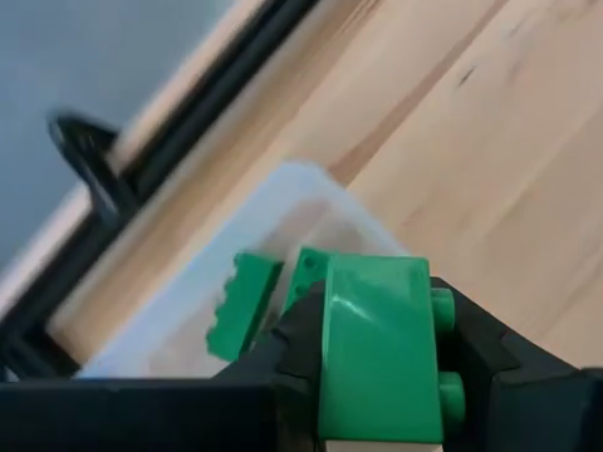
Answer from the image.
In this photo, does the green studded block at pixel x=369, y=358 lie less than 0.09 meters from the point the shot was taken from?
Yes
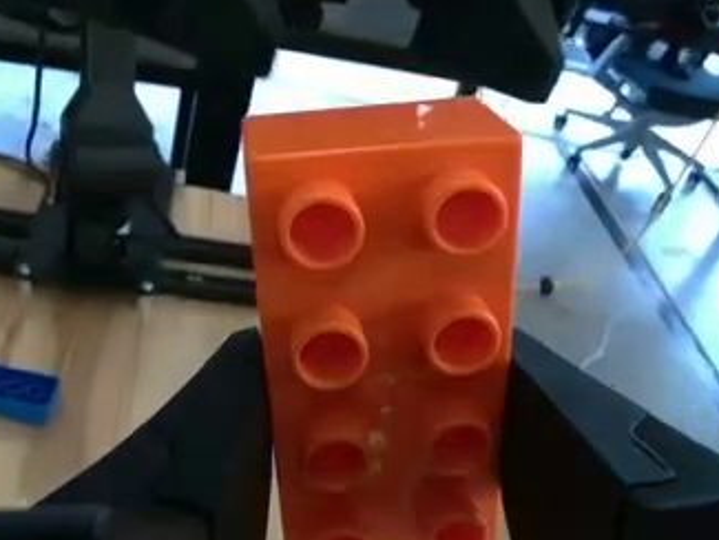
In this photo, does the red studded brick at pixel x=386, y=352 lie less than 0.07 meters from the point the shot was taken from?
No
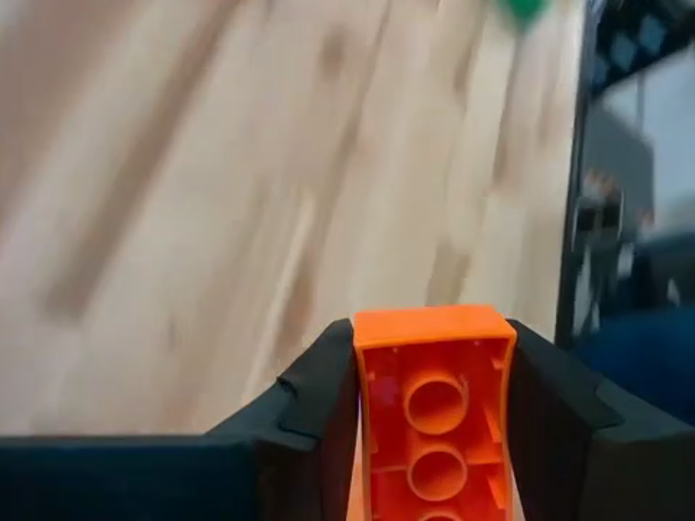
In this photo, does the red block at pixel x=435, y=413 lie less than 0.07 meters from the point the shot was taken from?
No
